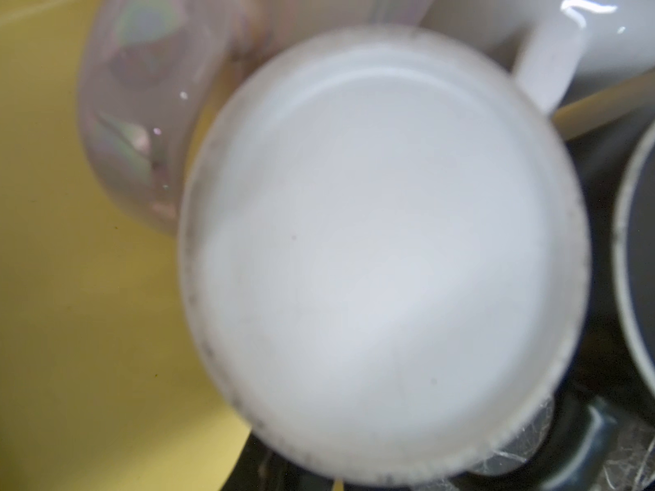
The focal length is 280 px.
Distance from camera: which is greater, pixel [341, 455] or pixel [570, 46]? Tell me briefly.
Of pixel [341, 455] and pixel [570, 46], the one farther from the camera is pixel [570, 46].
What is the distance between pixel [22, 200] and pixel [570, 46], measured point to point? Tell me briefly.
From pixel [22, 200] to pixel [570, 46] it is 21.0 cm.
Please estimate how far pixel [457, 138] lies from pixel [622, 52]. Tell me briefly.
The vector from pixel [457, 138] to pixel [622, 52] has a length of 7.5 cm.
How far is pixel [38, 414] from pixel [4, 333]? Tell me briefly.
The Euclidean distance from pixel [38, 414] to pixel [4, 333] measures 3.7 cm.
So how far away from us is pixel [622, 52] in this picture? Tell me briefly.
The camera is separated from pixel [622, 52] by 8.1 cm.
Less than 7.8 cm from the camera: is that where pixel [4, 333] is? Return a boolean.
false
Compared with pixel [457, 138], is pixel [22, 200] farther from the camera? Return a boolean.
true
